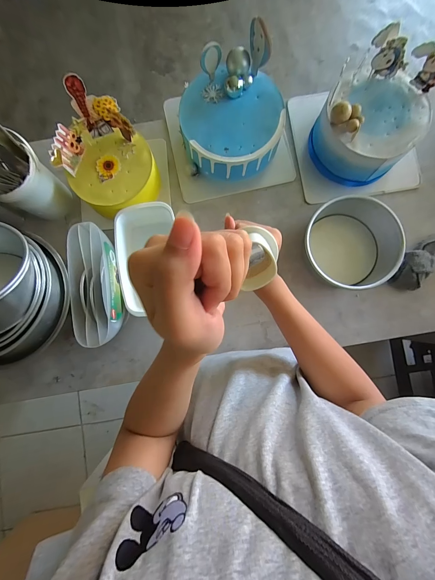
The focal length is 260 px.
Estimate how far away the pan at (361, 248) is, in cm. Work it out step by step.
Opposite edges: (304, 243), (406, 243)
Real size ≈ 21.4 cm
Apparent size = 406 - 304 = 102 px
Distance from the camera = focal length × real size / apparent size = 260 × 21.4 / 102 = 54.5 cm
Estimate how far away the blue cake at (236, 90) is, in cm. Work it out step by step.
Opposite edges: (255, 16), (255, 175)
Real size ≈ 32.7 cm
Apparent size = 175 - 16 = 159 px
Distance from the camera = focal length × real size / apparent size = 260 × 32.7 / 159 = 53.5 cm
